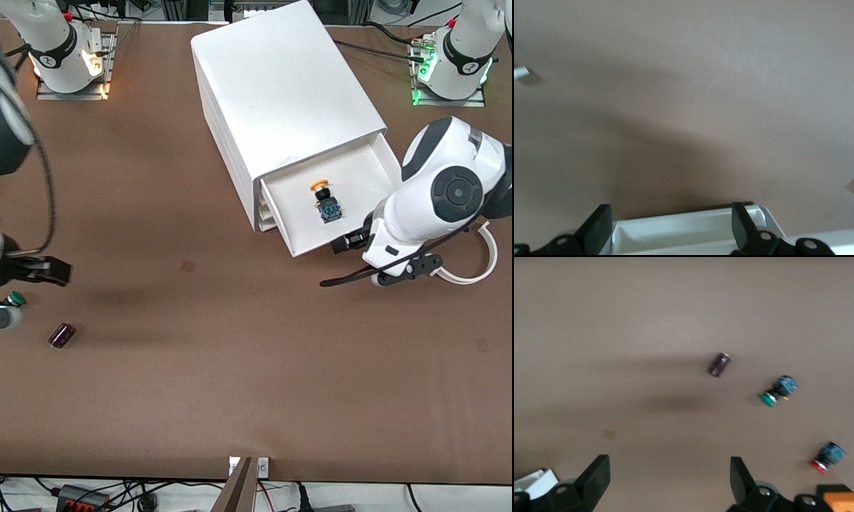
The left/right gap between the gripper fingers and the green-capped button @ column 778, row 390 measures 23 cm right.
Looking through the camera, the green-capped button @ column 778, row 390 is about 47 cm away.
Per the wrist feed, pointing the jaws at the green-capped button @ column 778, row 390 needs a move up.
